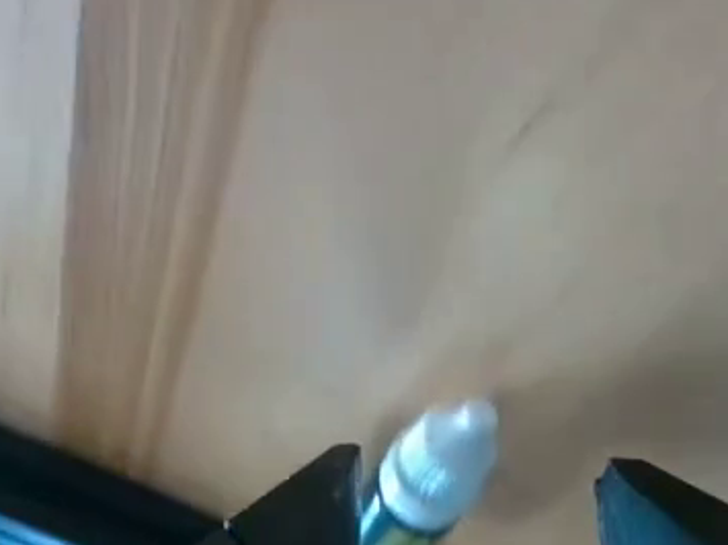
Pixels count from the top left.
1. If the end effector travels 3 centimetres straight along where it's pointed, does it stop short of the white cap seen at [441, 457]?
no
